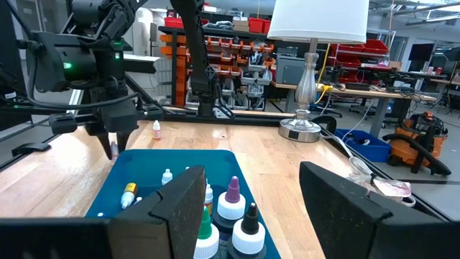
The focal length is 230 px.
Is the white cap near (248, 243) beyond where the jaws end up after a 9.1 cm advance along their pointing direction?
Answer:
nope
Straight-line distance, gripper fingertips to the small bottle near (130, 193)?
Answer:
30.4 cm
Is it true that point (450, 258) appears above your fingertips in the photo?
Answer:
nope
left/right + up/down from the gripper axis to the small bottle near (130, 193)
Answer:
left 16.3 cm / down 15.9 cm
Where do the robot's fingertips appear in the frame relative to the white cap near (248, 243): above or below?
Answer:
above
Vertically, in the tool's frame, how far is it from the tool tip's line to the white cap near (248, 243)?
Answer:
down 9.6 cm
